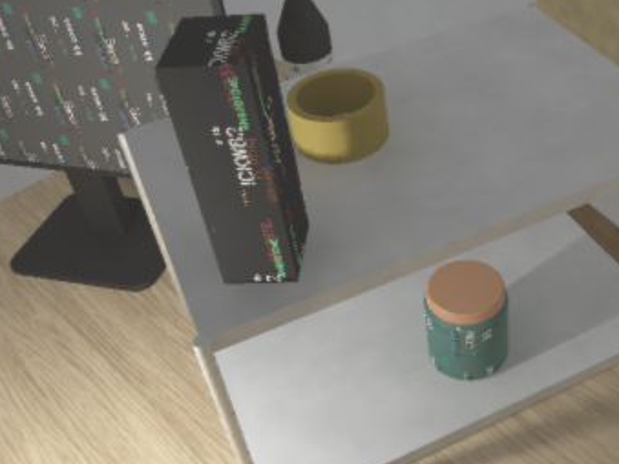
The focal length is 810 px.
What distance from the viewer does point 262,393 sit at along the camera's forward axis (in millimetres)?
916

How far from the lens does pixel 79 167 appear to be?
109.3 centimetres

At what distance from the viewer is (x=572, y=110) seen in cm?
77.5

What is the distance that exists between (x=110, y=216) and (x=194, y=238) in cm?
46.9

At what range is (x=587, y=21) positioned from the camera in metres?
2.690

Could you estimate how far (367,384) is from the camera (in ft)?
2.951

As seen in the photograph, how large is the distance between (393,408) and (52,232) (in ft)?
1.930

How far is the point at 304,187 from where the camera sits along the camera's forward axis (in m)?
0.750

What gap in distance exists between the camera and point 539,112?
2.563ft

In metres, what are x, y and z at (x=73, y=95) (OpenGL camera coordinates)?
(-0.275, 0.162, -1.006)

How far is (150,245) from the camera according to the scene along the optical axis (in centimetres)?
114.9

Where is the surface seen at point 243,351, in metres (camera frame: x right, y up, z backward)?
(-0.073, -0.138, -0.966)

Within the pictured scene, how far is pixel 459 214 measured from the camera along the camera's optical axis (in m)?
0.689

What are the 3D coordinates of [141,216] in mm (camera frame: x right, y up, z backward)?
(-234, 23, -1200)

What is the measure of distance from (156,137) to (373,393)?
1.158 ft
